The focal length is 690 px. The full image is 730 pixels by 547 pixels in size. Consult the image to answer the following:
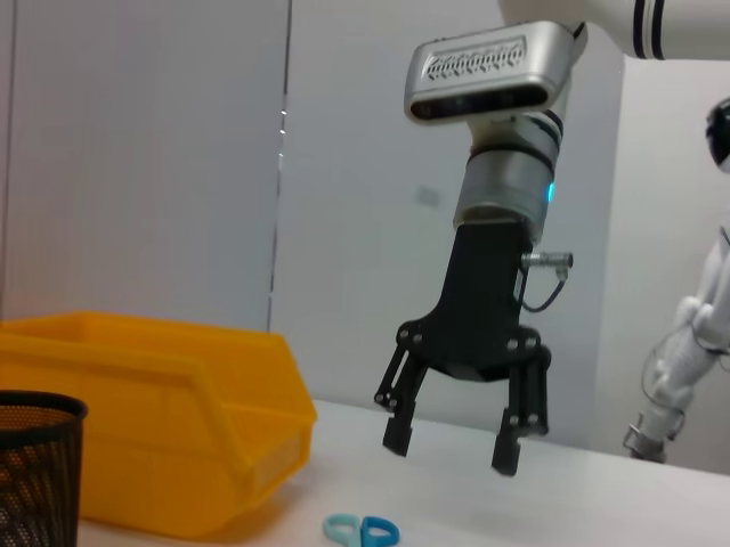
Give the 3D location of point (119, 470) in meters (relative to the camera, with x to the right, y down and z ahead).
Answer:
(-0.156, 0.127, 0.460)

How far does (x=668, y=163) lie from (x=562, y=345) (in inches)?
69.85

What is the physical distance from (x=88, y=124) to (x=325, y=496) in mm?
369

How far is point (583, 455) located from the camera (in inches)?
29.15

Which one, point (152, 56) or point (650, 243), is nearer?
point (152, 56)

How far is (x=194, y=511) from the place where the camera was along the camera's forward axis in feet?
1.47

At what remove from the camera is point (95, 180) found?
23.98 inches

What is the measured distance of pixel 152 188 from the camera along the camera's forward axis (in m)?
0.68

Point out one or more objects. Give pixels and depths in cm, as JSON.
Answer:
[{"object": "scissor handles", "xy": [367, 529], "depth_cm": 48.6}]

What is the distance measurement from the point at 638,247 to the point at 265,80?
1831 mm

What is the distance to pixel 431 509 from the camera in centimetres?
54.9

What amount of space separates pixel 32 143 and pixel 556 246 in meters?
0.54

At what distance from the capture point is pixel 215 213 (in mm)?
786

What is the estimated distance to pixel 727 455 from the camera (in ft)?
7.71

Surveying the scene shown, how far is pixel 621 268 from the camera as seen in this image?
2362 millimetres

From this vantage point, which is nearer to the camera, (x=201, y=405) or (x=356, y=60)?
(x=201, y=405)

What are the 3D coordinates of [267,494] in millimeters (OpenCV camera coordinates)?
(-61, 147, 472)

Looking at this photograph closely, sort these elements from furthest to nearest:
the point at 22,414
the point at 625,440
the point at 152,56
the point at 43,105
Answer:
the point at 625,440 → the point at 152,56 → the point at 43,105 → the point at 22,414
